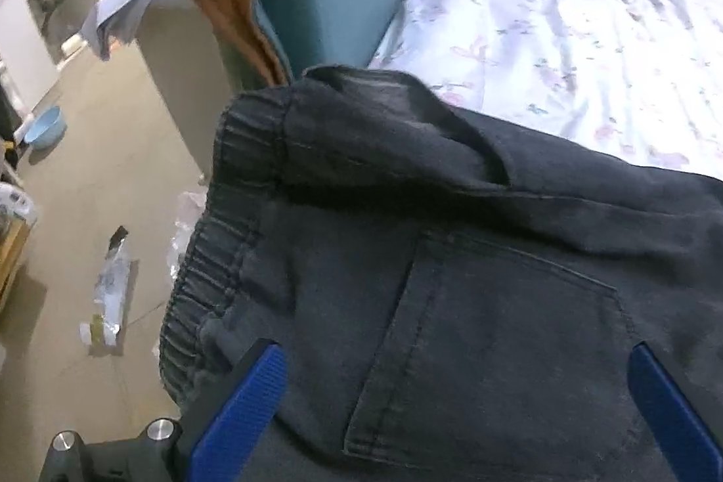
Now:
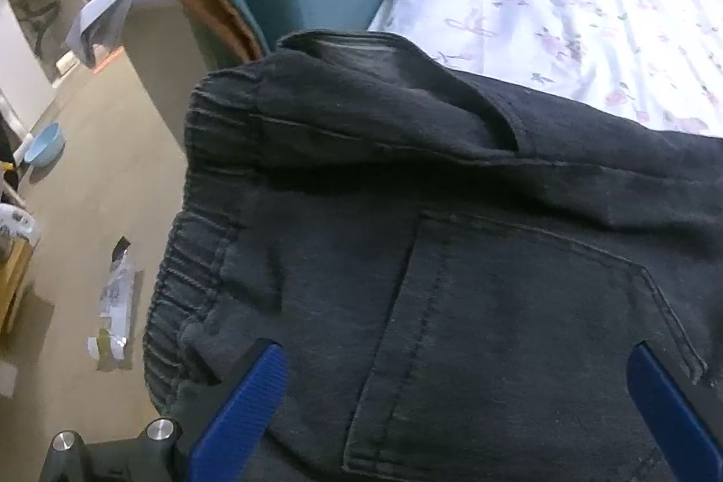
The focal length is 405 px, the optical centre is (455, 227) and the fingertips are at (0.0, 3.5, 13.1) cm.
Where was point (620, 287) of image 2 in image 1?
[592, 307]
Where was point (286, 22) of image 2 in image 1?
[308, 46]
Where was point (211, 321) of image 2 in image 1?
[228, 318]
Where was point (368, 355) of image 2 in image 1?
[369, 354]
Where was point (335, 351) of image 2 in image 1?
[341, 349]
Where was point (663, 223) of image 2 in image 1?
[637, 251]
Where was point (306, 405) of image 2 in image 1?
[313, 395]
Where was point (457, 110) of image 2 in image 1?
[458, 145]
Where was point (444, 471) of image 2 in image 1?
[429, 456]
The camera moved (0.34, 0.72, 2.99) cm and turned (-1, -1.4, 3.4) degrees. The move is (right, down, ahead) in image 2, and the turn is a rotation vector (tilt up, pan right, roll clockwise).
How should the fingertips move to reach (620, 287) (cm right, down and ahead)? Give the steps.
Match in image 1: (592, 307)
Lens distortion: too large to triangulate
Depth ≈ 21.3 cm
Right of the camera ≈ 9.3 cm
Down from the camera ≈ 3.4 cm
Offset = (right, down, depth) − fingertips = (9.3, 3.4, 21.3) − (0.0, 3.5, 13.1) = (9.3, -0.1, 8.2) cm
Between the fingers? no
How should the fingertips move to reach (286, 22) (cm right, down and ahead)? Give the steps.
Match in image 1: (308, 46)
Lens distortion: too large to triangulate
Depth ≈ 19.0 cm
Right of the camera ≈ -9.4 cm
Down from the camera ≈ -11.4 cm
Offset = (right, down, depth) − fingertips = (-9.4, -11.4, 19.0) − (0.0, 3.5, 13.1) = (-9.4, -14.9, 5.9) cm
Between the fingers? no
